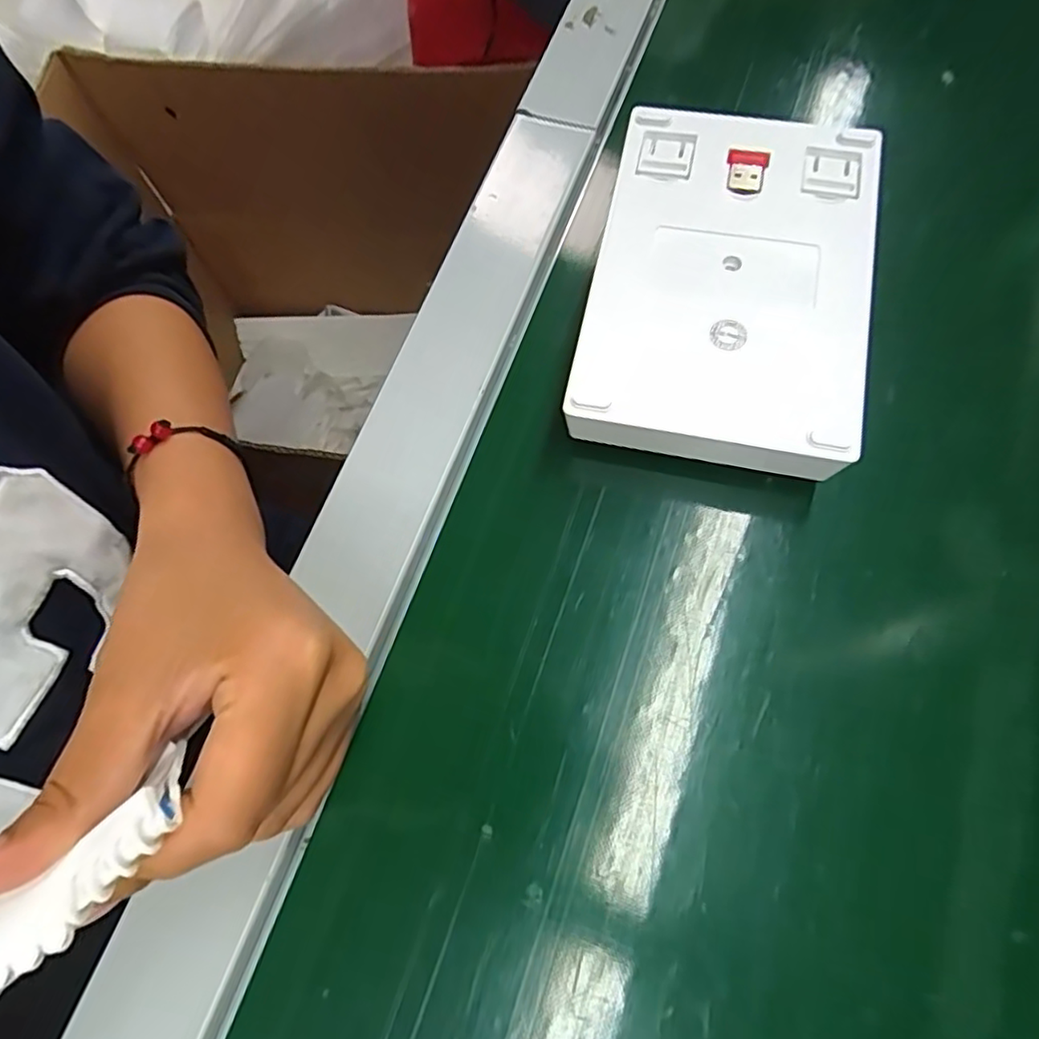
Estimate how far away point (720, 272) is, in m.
0.220
